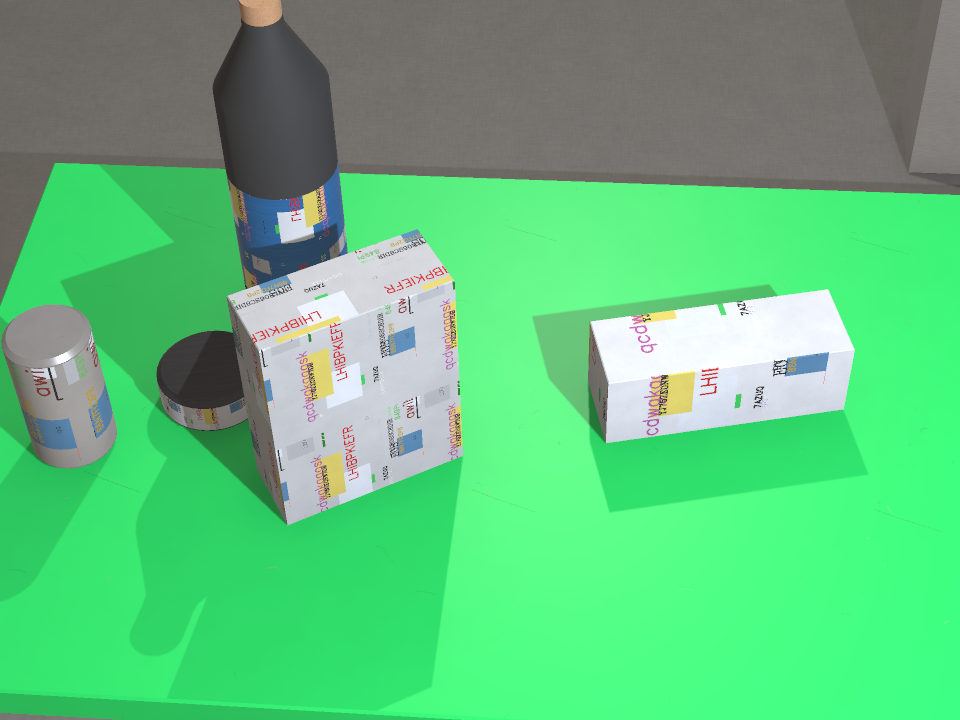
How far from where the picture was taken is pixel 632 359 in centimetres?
134.6

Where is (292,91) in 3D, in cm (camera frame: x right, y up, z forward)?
(-13.8, 19.7, 129.6)

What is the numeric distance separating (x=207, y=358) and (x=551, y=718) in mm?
413

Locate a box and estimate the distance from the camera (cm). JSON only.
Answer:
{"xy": [350, 374], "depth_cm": 125.2}

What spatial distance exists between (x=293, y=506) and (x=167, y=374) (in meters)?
0.164

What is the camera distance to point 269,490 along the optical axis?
1.351m

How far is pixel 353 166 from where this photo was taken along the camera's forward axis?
2575mm

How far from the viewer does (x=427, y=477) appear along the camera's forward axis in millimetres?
1361

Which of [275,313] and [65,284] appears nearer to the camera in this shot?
[275,313]

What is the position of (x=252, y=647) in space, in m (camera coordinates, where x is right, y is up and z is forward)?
(-0.162, -0.205, 1.256)

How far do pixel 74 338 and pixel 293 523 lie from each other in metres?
0.213

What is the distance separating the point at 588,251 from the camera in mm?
1533

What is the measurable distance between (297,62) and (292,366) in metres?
0.236

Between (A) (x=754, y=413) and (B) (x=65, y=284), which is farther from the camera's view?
(B) (x=65, y=284)

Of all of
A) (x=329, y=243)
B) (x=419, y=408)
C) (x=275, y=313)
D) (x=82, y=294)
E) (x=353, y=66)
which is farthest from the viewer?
(x=353, y=66)

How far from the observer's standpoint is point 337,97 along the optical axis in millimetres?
2689

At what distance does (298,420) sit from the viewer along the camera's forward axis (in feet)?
4.128

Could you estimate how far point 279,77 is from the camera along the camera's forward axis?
4.232ft
